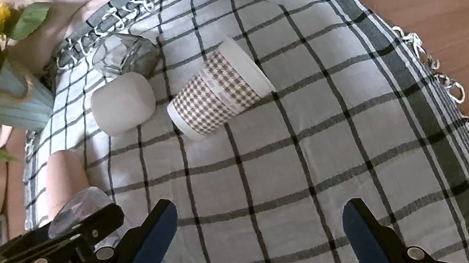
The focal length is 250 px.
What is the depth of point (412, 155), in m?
0.21
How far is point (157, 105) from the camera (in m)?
0.32
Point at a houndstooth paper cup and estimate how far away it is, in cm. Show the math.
Location: (230, 83)
Opposite edges: (197, 73), (234, 116)
Apparent span = sqrt((234 - 197)^2 + (116 - 73)^2) = 57 px
Physical span ≈ 5.5 cm
Distance from the camera = focal length * physical span / apparent span = 250 * 5.5 / 57 = 24.1 cm
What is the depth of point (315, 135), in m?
0.24
